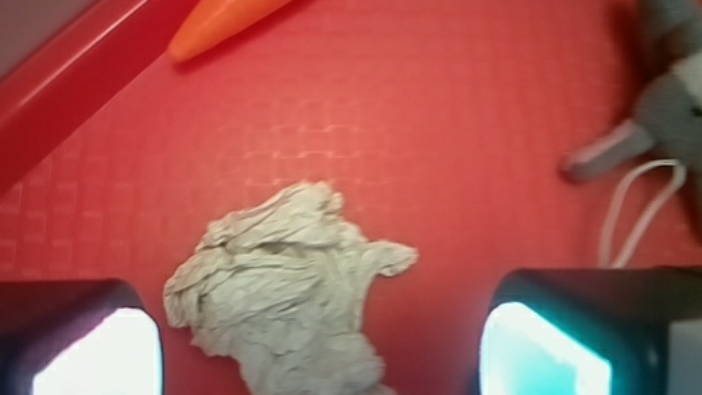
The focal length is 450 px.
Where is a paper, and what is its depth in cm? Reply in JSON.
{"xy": [270, 291], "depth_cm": 10.4}
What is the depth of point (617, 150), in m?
0.130
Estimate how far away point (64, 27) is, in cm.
12.9
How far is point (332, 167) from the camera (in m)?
0.134
